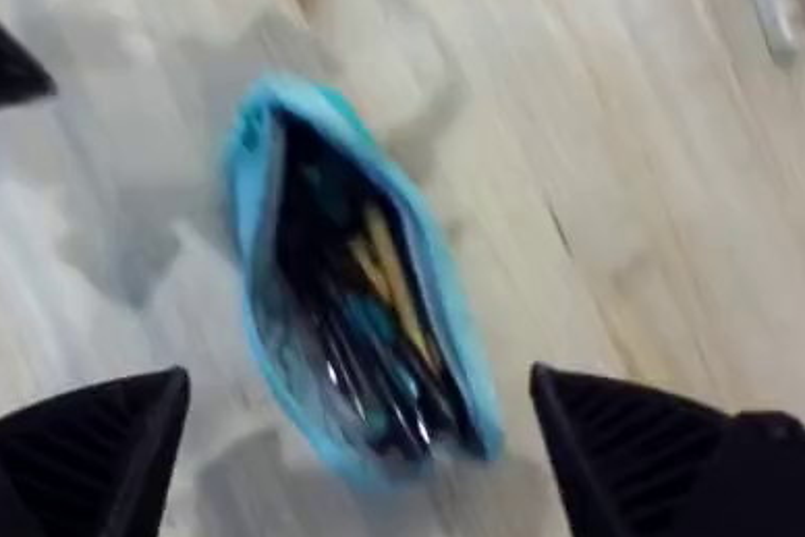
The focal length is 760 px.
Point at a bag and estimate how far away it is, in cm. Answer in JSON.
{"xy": [451, 316], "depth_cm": 36.7}
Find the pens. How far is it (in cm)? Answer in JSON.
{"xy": [339, 305], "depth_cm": 40.2}
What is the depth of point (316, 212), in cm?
41.3
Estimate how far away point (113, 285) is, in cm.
43.7
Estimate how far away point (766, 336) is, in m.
0.454
